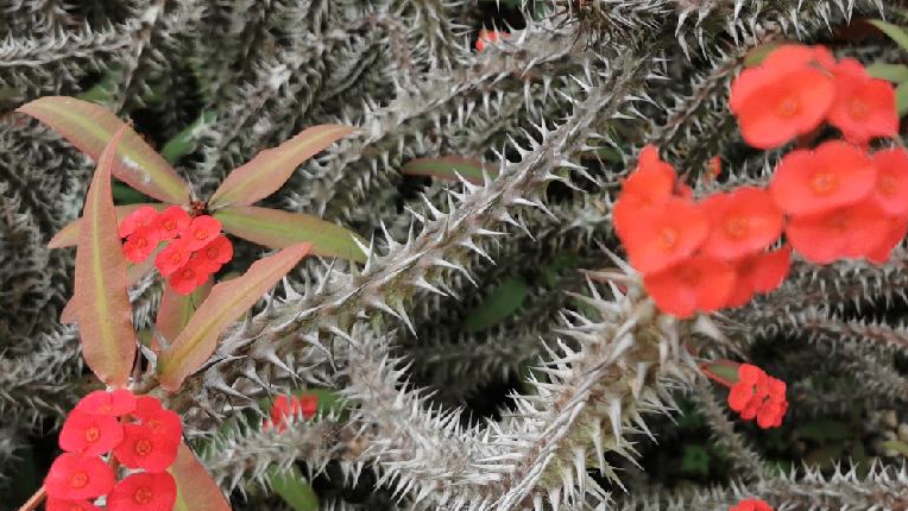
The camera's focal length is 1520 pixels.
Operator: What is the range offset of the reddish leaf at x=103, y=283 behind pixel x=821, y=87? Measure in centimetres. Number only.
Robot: 15.5
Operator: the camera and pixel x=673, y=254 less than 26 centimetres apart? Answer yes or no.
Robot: No
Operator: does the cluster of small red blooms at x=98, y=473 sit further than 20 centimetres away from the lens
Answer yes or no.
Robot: Yes
